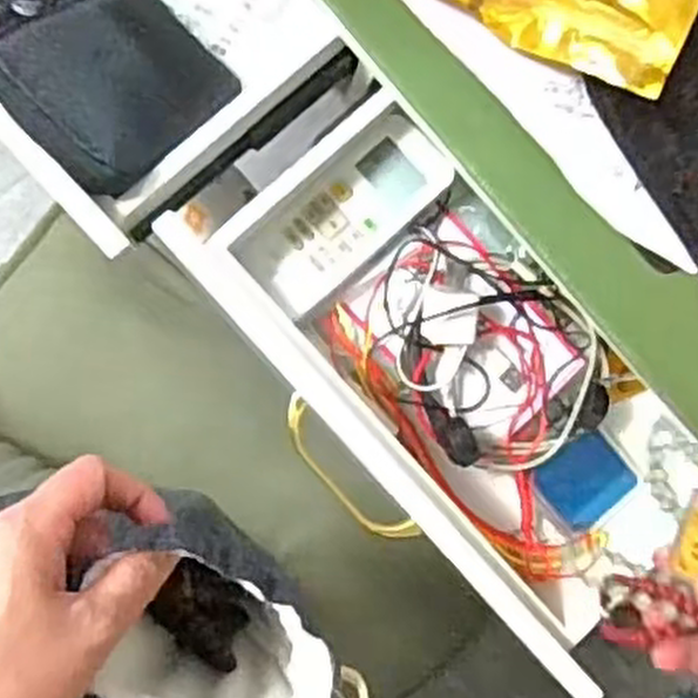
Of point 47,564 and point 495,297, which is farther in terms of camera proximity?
point 495,297

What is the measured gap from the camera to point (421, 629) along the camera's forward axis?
71.7 centimetres

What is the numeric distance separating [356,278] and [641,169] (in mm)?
168

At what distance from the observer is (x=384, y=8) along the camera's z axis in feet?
1.548

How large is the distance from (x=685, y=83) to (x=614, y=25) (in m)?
0.057

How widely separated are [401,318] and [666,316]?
15.1 centimetres

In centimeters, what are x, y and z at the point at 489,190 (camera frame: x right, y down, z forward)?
(7.1, -8.0, 46.9)

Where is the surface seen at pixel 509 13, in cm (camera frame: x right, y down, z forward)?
(7.9, -16.5, 45.8)

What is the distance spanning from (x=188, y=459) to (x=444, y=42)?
0.354m

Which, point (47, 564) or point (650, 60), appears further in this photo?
point (650, 60)

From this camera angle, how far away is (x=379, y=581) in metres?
0.707

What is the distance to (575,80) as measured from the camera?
0.473 metres

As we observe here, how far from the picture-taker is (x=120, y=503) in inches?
13.26

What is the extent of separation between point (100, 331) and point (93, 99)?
24.4 centimetres

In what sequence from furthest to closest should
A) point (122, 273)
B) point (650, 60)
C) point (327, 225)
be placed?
point (122, 273) > point (327, 225) > point (650, 60)

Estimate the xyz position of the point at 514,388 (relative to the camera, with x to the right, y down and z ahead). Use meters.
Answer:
(0.099, 0.024, 0.557)

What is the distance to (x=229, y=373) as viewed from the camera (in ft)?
2.260

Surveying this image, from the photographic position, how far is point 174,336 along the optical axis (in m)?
0.689

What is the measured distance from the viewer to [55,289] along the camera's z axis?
27.43 inches

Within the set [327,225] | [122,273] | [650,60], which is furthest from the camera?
[122,273]

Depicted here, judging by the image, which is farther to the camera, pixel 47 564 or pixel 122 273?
pixel 122 273

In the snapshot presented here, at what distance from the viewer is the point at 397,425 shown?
559 millimetres

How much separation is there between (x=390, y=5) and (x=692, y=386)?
251 mm
